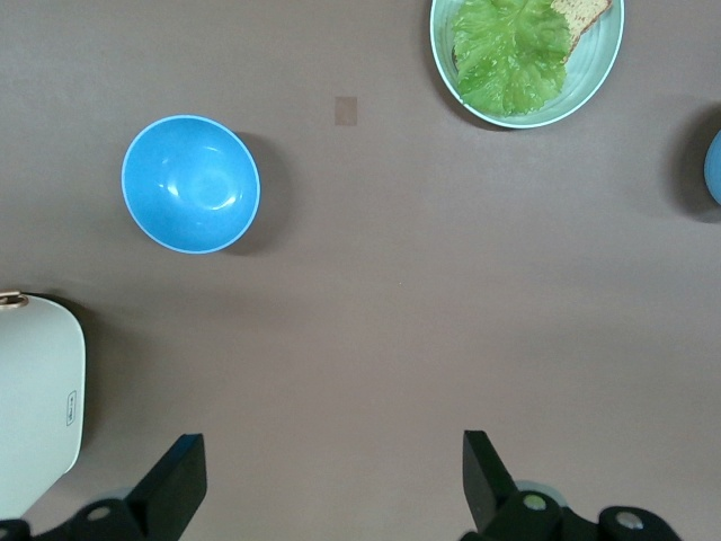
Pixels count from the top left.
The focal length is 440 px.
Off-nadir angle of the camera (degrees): 13 degrees
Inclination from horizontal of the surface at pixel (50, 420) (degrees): 88 degrees
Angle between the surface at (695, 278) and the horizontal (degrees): 0 degrees
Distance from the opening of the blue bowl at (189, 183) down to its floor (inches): 1.8 inches
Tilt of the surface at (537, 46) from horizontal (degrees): 35 degrees
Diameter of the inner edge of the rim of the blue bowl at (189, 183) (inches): 4.9 inches
